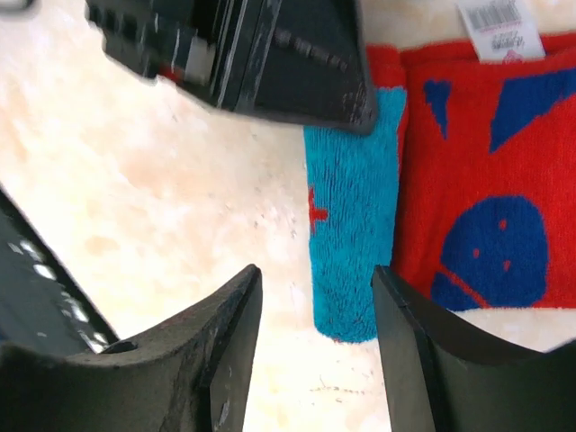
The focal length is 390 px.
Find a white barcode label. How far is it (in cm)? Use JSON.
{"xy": [499, 24], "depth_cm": 18.9}
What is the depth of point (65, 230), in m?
0.24
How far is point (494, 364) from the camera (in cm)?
5.0
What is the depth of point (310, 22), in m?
0.12
